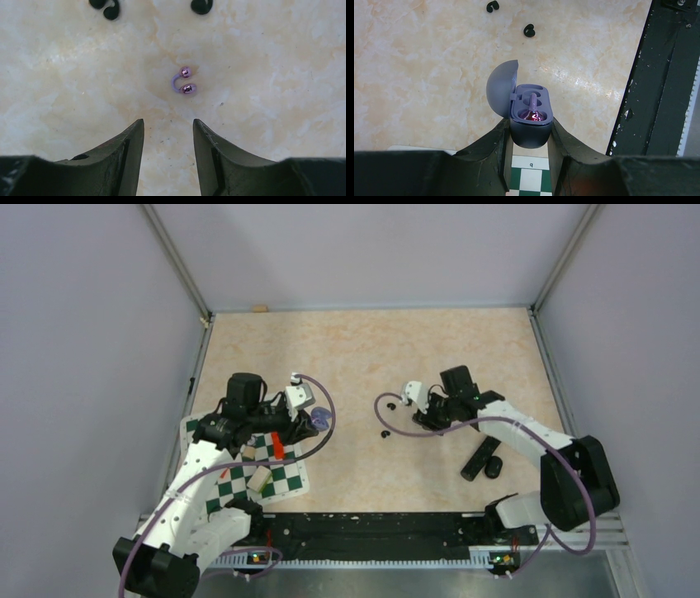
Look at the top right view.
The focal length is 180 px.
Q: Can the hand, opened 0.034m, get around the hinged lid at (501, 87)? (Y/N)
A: Y.
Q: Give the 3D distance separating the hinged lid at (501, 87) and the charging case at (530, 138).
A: 0.035m.
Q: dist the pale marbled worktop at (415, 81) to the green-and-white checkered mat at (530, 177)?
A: 0.281m.
